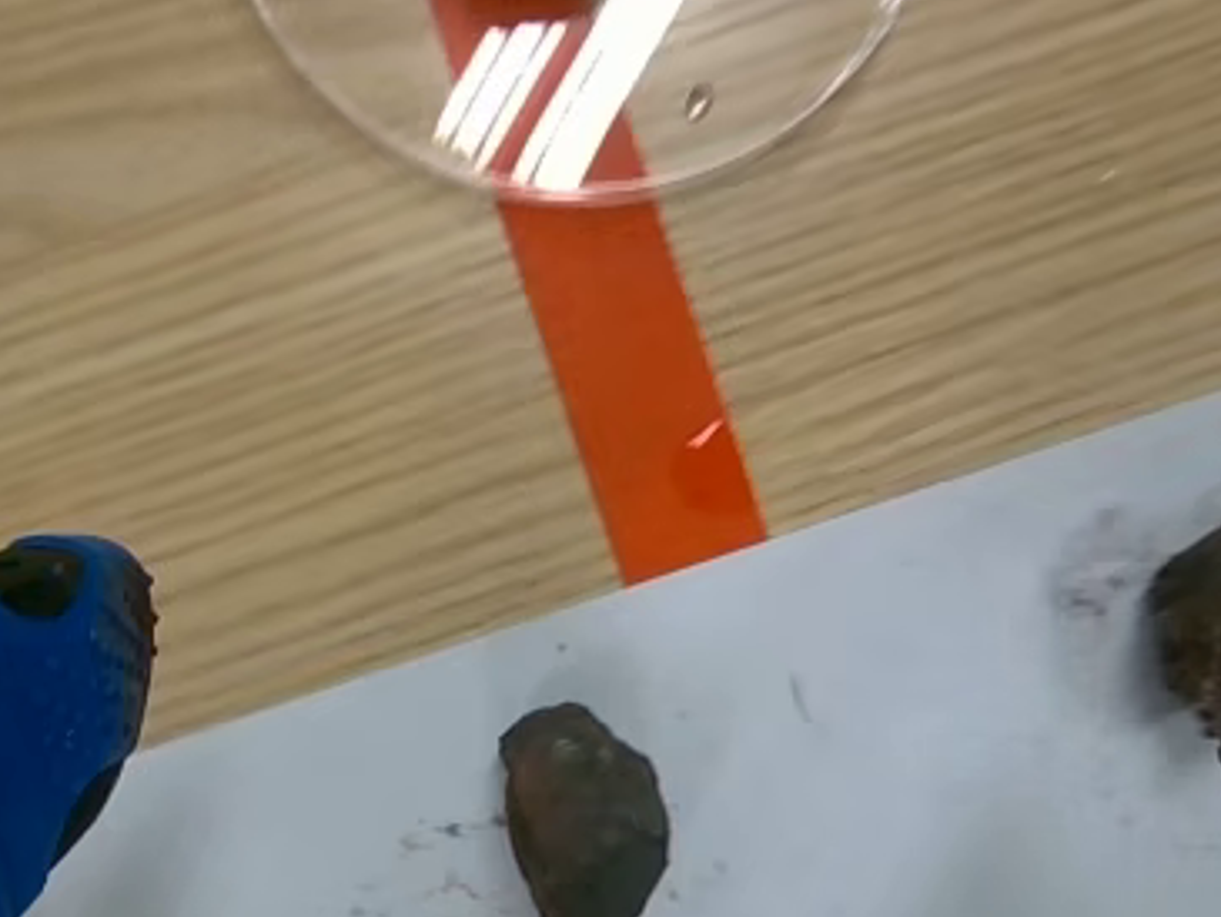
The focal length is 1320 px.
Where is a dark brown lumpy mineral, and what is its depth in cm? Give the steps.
Position in the image: (580, 794)
Edges: (513, 849), (664, 804)
Size in pixels = √((664 − 513)² + (849 − 804)²) = 158 px
Real size ≈ 1.9 cm
Distance = focal length × real size ÷ size in pixels = 1320 × 1.9 ÷ 158 = 15.9 cm
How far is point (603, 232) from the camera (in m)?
0.170
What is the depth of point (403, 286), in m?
0.169
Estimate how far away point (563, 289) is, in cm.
17.0
